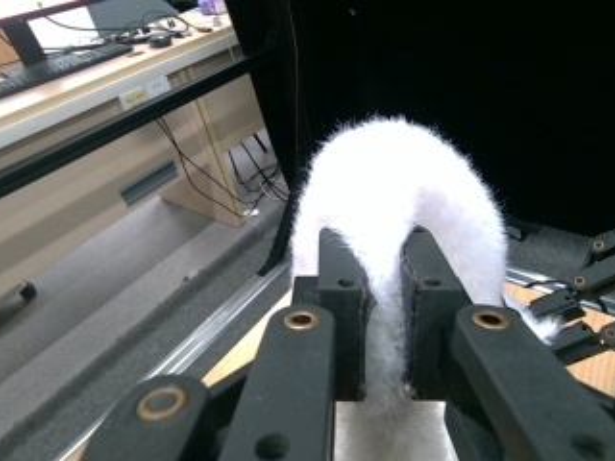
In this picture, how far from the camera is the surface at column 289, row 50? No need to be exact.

Roughly 1.2 meters.

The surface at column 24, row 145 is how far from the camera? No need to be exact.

Roughly 1.1 meters.

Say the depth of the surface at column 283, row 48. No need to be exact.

Roughly 1.2 meters.

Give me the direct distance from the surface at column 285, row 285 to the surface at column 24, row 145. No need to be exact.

Roughly 0.8 meters.

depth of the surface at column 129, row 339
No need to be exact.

Roughly 1.4 meters.

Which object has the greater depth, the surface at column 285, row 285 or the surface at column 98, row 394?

The surface at column 285, row 285.

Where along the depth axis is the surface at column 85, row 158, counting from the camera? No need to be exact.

Roughly 1.3 meters.

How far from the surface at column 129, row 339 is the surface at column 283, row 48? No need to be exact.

Roughly 1.0 meters.

